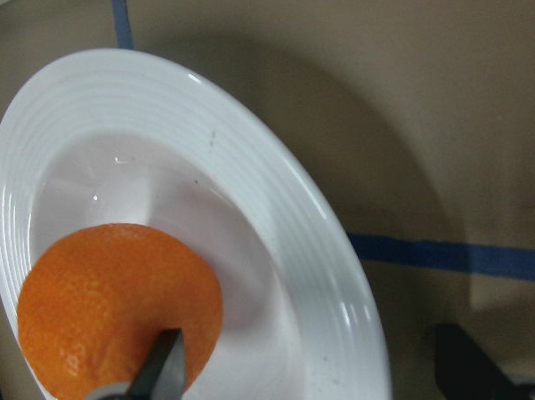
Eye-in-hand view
Expressed in the hand's own frame, the displacement to the orange located at <111, 284> is 6.7 cm left, 2.7 cm up and 1.9 cm back.
The lateral move that lines the hand up with the white round plate located at <116, 135> is 7.8 cm left.
The white round plate located at <116, 135> lies at roughly 17.0 cm from the camera.
